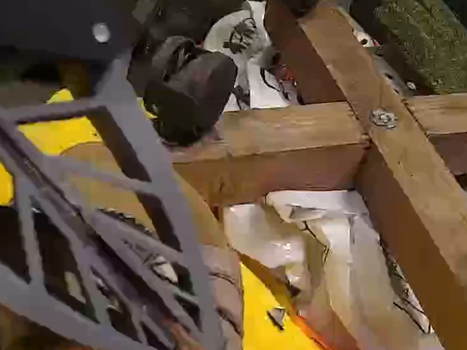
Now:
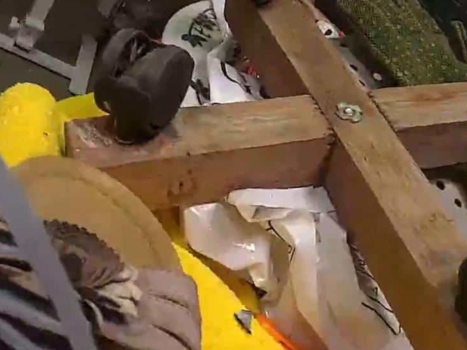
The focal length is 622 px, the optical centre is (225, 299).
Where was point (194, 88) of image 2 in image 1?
[235, 94]
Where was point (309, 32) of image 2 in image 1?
[345, 41]
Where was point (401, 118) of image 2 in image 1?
[435, 126]
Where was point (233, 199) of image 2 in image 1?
[271, 200]
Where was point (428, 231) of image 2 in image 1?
[459, 234]
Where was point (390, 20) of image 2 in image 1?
[424, 31]
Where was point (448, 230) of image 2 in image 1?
out of view
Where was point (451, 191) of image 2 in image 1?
out of view
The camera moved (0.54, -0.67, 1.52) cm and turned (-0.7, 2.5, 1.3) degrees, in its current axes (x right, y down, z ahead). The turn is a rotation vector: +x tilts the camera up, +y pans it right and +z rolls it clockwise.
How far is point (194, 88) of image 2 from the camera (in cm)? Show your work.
In image 1: (235, 94)
Lens distortion: small
Without the rotation = (235, 94) rotated by (0.7, -2.5, -1.3) degrees = (203, 86)
Disparity in x = 203 − 194 = 9 px, too small to triangulate
Depth by eye ≈ 41.5 cm
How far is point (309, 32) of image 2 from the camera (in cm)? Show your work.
In image 1: (345, 41)
Lens distortion: too large to triangulate
Depth by eye ≈ 40.7 cm
